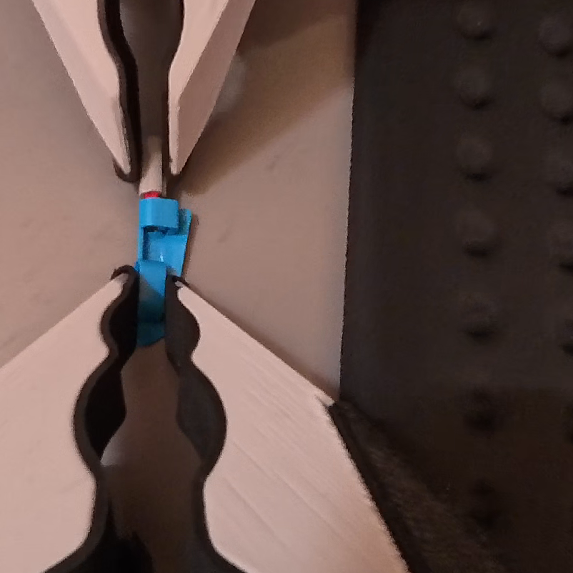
Is the distance from the camera to the spot at pixel <52, 509> greater than the distance to the spot at pixel <126, 168>? Write 1 for yes and 0 for no.
0

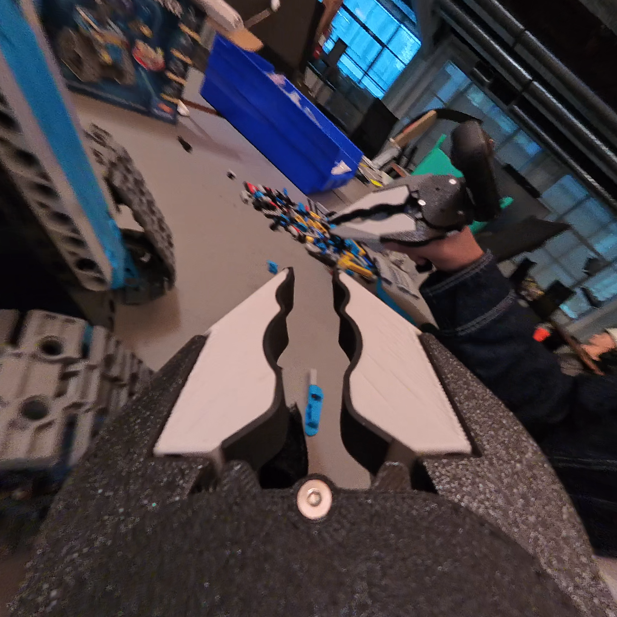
Is the distance from the camera to the spot at pixel <194, 64> greater than the distance to the spot at pixel <466, 446>? Write 1 for yes and 0 for no.
1

